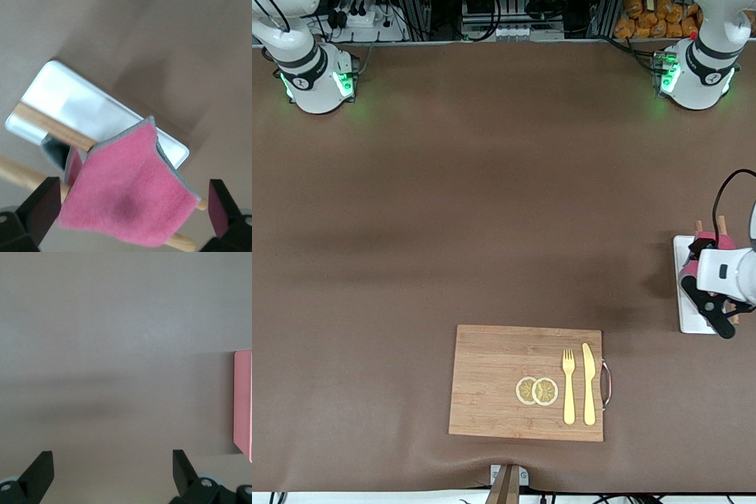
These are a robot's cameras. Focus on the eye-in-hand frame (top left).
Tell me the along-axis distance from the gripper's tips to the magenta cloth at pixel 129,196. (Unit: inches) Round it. 3 inches
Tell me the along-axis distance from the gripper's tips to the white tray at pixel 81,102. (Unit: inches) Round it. 7 inches
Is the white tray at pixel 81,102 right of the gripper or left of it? left
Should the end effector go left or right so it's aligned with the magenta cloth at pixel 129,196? left
